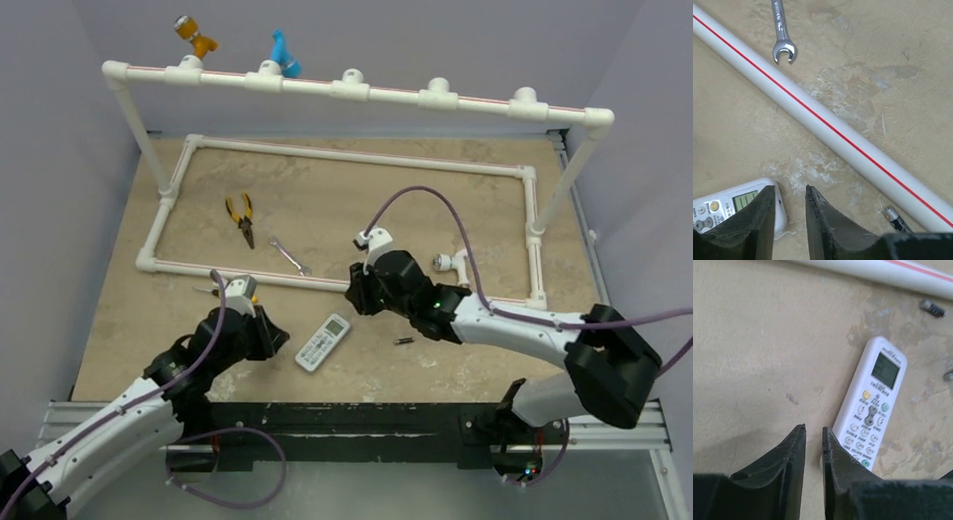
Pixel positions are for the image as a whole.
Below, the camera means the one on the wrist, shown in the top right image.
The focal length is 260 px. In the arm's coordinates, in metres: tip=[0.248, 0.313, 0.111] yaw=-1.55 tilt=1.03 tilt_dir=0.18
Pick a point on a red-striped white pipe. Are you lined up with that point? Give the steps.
Red-striped white pipe: at (822, 113)
Spot straight below the gripper: (816, 194)
Gap right in the image ≈ 0.011 m
Gap up in the image ≈ 0.066 m
Image right, in the arm's axes = (cos(yaw), sin(yaw)) = (cos(-1.55), sin(-1.55)) = (0.021, -1.000)
Image up, in the arm's axes = (-sin(yaw), cos(yaw)) = (1.000, 0.021)
Move = gap right · image right + gap up · image up = 0.011 · (0.021, -1.000) + 0.066 · (1.000, 0.021) = (0.066, -0.010) m
Target = tip + move = (0.248, 0.313) + (0.066, -0.010) = (0.314, 0.303) m
Length of the move = √(0.066² + (-0.010)²) = 0.067 m
Lined up (within 0.02 m)? 0.067 ≥ 0.02, so no
